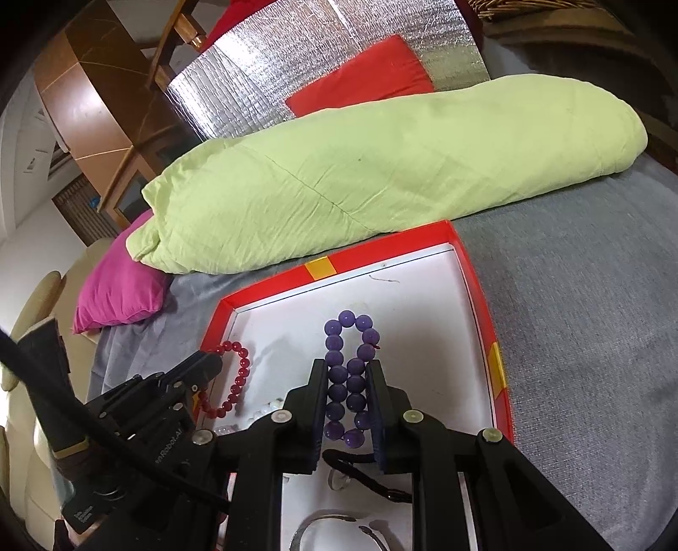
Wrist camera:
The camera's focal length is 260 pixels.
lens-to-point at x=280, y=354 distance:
22.3 centimetres
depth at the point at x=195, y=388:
16.6 centimetres
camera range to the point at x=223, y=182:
28.0 centimetres
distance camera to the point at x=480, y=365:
13.5 centimetres
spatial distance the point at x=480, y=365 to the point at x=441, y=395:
2.9 centimetres
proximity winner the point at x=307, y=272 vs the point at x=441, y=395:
the point at x=441, y=395
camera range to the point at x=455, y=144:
19.3 centimetres
